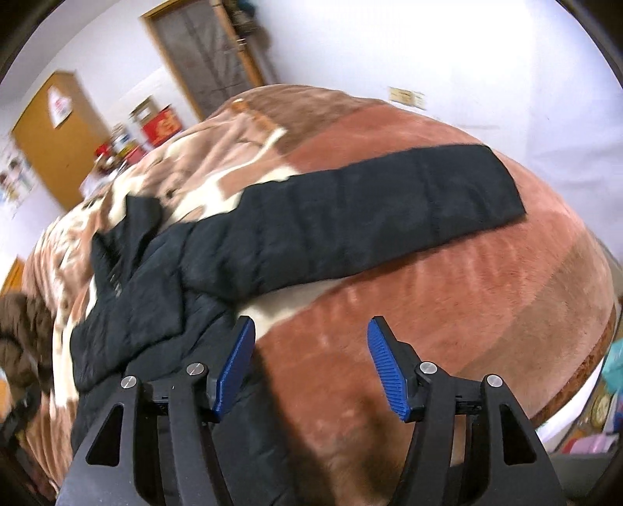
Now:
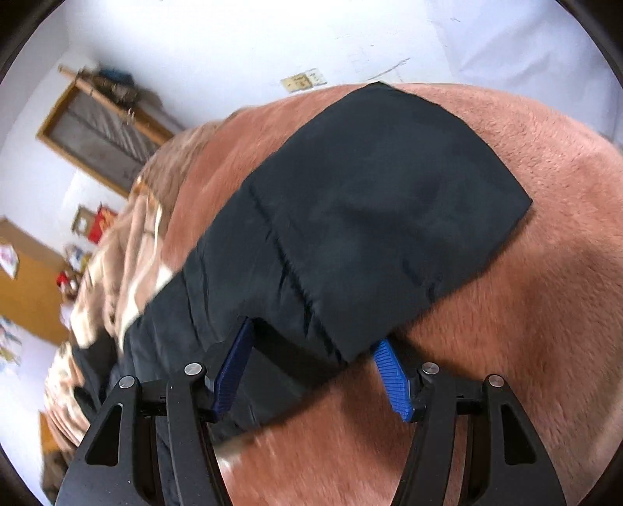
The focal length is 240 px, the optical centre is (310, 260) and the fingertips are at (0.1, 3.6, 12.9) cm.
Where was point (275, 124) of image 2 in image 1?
[419, 129]
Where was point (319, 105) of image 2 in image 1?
[448, 135]
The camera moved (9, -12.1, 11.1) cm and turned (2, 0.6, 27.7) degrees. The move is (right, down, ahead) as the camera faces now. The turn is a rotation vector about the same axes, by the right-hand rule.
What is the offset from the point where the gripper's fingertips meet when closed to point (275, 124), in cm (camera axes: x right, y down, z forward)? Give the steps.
In image 1: (419, 129)
Lens distortion: too large to triangulate
Estimated depth ≈ 20.7 cm
Right of the camera ≈ -3.4 cm
Down from the camera ≈ -13.4 cm
From the fingertips = (right, down, depth) - fingertips = (-3.4, -13.4, 20.7) - (0.1, 3.6, 12.9) = (-3.5, -17.0, 7.8) cm
Between the fingers? no
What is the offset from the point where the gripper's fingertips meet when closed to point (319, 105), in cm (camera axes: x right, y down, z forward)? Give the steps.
In image 1: (448, 135)
Lens distortion: too large to triangulate
Estimated depth ≈ 18.8 cm
Right of the camera ≈ 0.8 cm
Down from the camera ≈ -14.4 cm
From the fingertips = (right, down, depth) - fingertips = (0.8, -14.4, 18.8) - (0.1, 3.6, 12.9) = (0.7, -18.0, 5.9) cm
Between the fingers? no
